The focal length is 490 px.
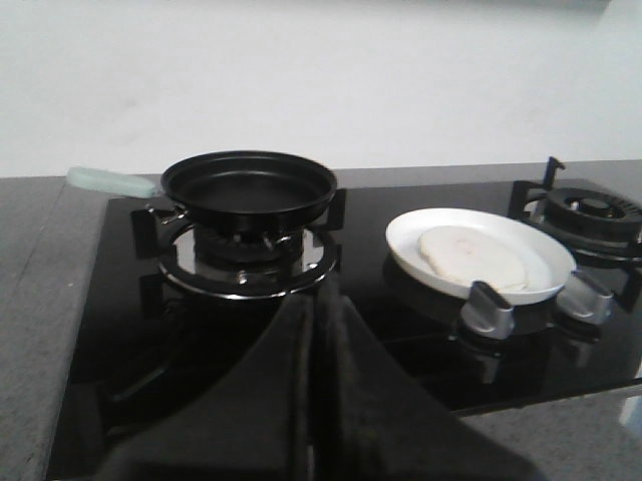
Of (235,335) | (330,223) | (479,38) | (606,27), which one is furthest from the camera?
(606,27)

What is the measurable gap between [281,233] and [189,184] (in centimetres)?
13.5

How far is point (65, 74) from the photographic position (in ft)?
2.07

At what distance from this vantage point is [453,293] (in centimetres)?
44.9

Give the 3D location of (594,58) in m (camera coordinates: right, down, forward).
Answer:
(0.474, -0.278, 0.864)

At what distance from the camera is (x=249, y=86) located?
2.320 feet

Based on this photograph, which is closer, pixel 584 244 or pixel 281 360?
pixel 281 360

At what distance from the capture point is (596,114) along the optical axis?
36.12 inches

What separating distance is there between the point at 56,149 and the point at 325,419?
694 millimetres

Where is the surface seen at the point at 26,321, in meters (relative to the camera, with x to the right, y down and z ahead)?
(-0.235, 0.082, 0.395)

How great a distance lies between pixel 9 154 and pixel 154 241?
0.34m

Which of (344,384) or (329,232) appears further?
(329,232)

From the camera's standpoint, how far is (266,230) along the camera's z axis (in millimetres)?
411

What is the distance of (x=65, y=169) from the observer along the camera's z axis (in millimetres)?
685

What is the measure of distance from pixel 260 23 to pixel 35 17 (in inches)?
10.74

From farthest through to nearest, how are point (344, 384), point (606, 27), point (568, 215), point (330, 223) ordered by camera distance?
point (606, 27) > point (568, 215) > point (330, 223) > point (344, 384)

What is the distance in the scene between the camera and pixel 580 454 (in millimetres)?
309

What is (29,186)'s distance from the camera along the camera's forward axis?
64.3 centimetres

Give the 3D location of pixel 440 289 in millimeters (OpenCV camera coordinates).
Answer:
(110, 65, 455)

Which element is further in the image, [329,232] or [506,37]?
[506,37]

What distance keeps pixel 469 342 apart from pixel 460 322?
0.02 m

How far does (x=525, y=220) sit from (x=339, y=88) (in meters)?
0.33

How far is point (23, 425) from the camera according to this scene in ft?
0.99
